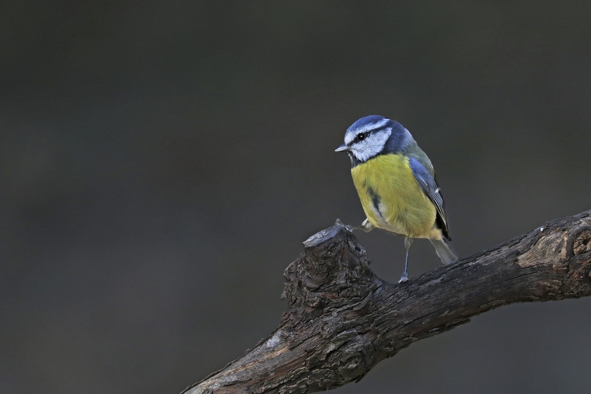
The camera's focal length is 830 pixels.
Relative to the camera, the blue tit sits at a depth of 48 centimetres.
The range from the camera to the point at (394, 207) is 49 centimetres.
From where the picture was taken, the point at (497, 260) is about 44 centimetres away.
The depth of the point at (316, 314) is 44 centimetres.
